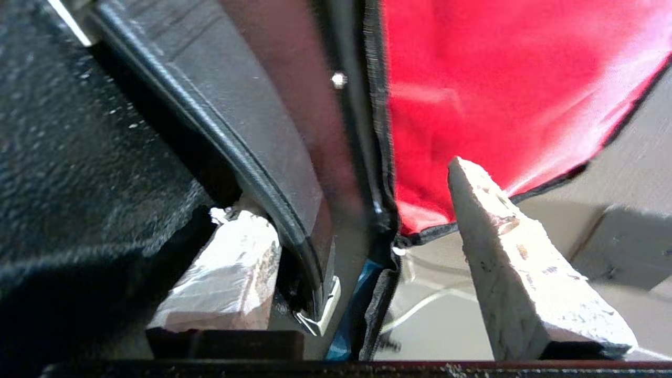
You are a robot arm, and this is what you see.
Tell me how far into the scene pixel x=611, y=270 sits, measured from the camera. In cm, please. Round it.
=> 41cm.
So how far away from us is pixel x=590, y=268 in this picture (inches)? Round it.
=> 17in.
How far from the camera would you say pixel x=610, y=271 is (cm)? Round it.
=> 41cm.
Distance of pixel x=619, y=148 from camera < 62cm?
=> Yes.
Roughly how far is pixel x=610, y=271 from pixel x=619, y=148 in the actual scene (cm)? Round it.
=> 21cm.
